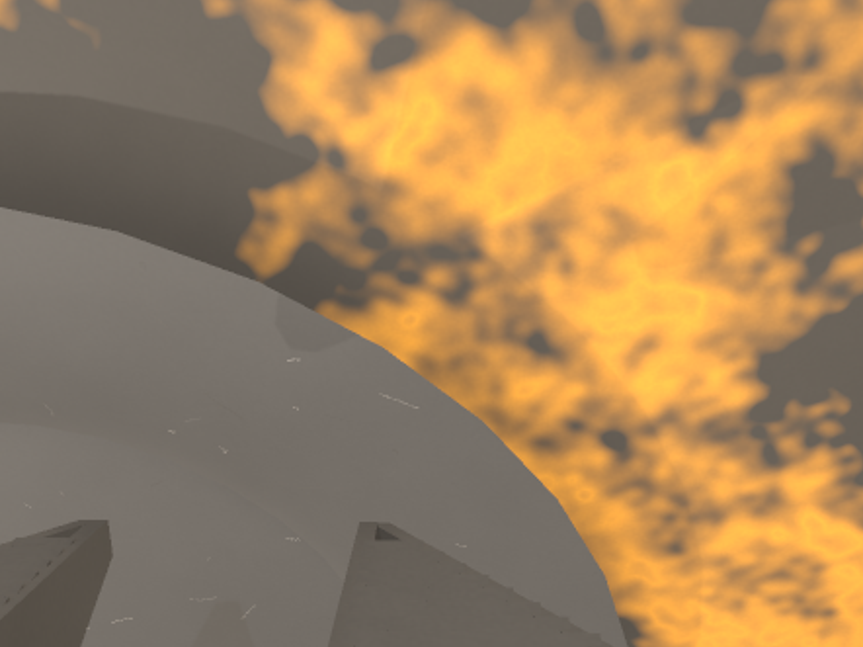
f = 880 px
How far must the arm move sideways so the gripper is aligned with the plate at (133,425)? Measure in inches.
About 1.0 in left.
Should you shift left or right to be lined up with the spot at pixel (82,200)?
My answer: left.
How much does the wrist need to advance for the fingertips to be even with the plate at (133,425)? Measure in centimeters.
Looks like 3.3 cm.
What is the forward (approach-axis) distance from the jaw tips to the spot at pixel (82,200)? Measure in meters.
It's 0.031 m.
